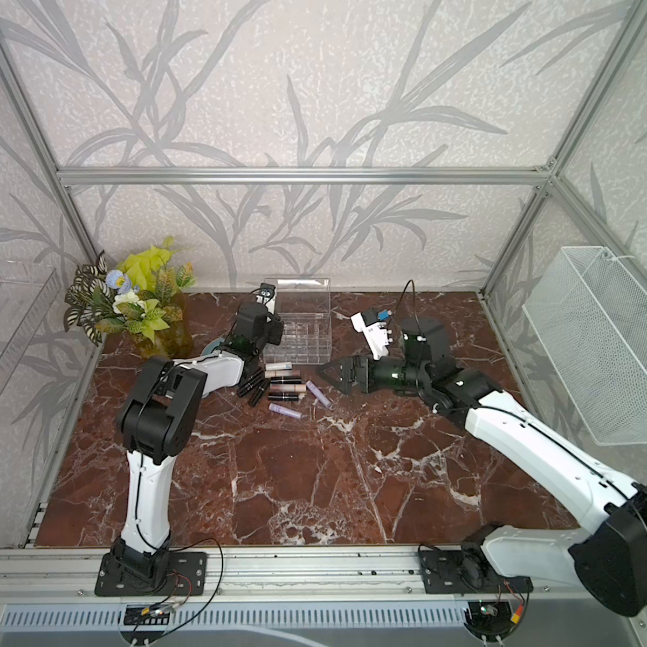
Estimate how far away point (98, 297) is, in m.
0.896
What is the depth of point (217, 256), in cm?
118.0
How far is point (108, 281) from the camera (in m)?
0.878
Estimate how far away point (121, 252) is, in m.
1.158
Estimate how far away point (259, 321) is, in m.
0.808
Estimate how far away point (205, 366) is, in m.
0.640
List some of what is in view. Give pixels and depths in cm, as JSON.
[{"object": "artificial plant in vase", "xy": [138, 299], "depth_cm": 89.2}]
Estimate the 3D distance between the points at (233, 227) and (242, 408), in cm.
49.4
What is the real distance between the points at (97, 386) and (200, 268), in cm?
44.5
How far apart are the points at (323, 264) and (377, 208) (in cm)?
23.1
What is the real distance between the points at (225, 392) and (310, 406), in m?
0.217
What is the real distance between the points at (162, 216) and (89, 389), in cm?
49.1
